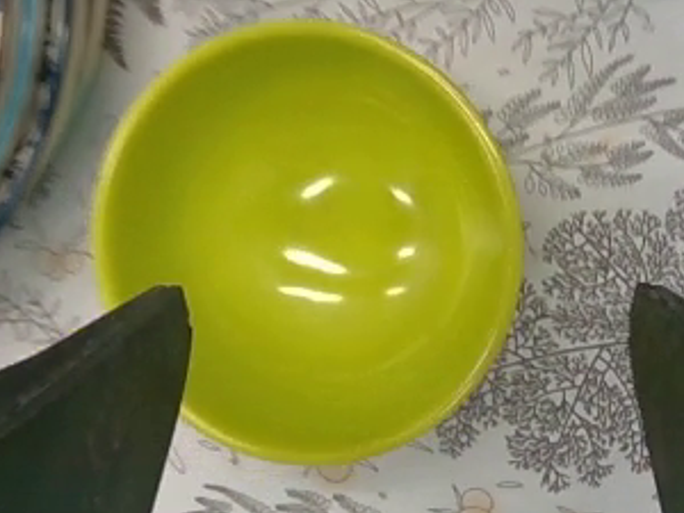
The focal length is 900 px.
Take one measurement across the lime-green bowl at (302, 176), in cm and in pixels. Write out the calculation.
Actual span ≈ 11.0 cm
Opposite edges: (186, 55), (438, 421)
Span in the image = sqrt((438 - 186)^2 + (421 - 55)^2) = 444 px
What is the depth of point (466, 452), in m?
0.277
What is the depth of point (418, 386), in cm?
23.4
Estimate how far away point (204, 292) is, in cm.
25.4
